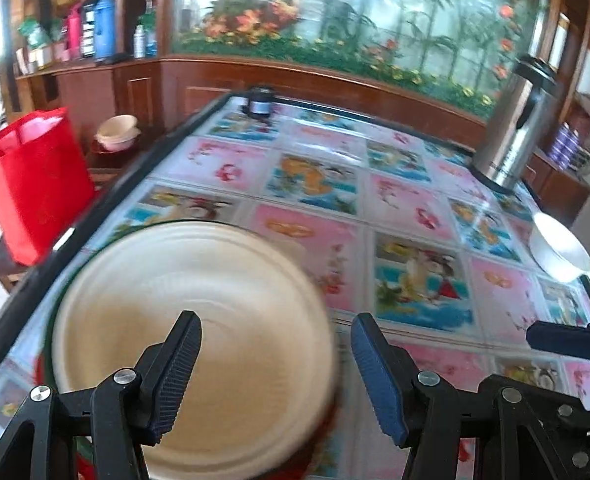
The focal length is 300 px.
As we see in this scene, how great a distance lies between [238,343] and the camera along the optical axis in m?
0.171

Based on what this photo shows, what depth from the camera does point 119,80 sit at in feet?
3.575

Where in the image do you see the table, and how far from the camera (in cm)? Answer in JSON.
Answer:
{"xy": [377, 238], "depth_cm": 35.2}

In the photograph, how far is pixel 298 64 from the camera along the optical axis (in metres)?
1.165

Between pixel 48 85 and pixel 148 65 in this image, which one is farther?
pixel 48 85

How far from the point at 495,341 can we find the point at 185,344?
315 mm

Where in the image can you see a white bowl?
(560, 245)

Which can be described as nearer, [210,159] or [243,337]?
[243,337]

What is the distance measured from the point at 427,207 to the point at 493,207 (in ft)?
0.602

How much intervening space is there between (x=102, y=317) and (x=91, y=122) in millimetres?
1549

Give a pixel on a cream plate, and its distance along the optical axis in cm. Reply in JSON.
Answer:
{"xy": [246, 351], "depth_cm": 16.9}

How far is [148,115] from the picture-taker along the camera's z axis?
129.5 centimetres

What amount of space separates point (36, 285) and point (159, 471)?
0.771ft

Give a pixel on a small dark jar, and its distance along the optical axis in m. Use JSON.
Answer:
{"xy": [258, 102], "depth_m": 0.548}

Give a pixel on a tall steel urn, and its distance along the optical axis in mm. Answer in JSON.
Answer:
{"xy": [511, 119], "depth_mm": 453}

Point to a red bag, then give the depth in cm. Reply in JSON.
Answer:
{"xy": [32, 184], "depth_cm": 40.9}

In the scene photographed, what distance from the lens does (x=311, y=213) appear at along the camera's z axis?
0.367 m

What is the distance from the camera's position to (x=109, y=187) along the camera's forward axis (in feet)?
1.110

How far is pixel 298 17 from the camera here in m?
1.053

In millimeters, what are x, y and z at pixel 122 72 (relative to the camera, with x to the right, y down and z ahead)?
(-773, -773, 1075)

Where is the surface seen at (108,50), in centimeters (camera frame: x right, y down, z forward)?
(-89.8, -95.2, 108.1)

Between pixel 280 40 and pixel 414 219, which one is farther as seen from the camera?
pixel 280 40

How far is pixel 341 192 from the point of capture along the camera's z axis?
1.359 feet
